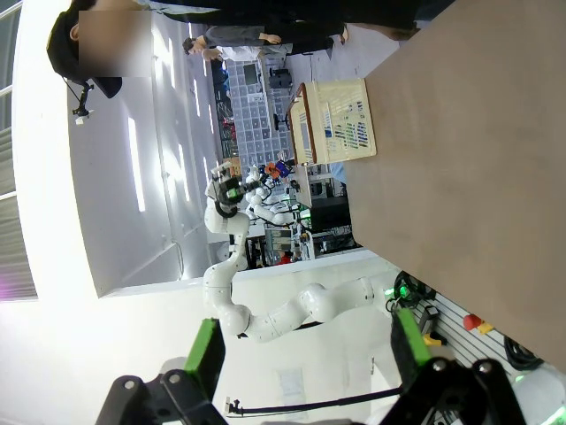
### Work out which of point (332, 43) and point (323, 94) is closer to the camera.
Point (323, 94) is closer to the camera.

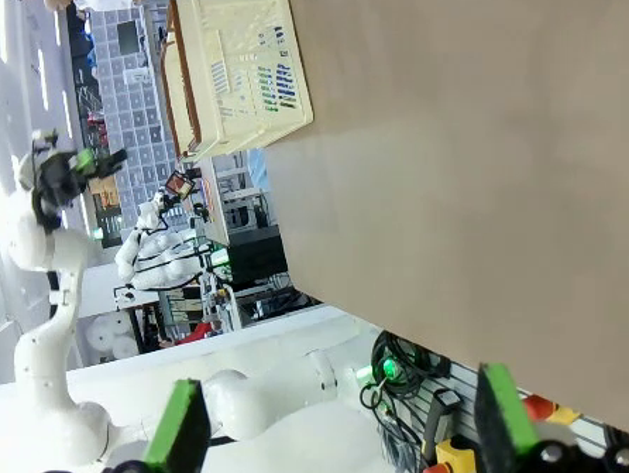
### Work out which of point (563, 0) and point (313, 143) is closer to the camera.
Point (563, 0) is closer to the camera.

